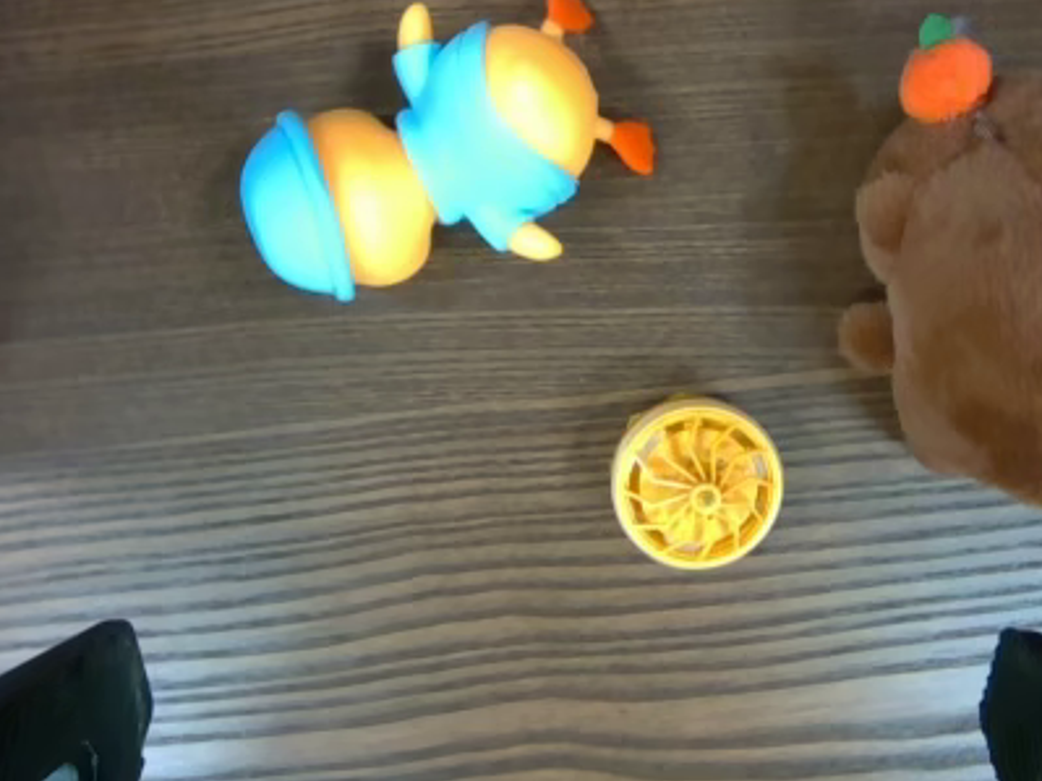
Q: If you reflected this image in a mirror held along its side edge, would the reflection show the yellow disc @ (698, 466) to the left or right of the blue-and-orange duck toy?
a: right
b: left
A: b
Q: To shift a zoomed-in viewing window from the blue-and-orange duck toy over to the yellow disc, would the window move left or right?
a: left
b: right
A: b
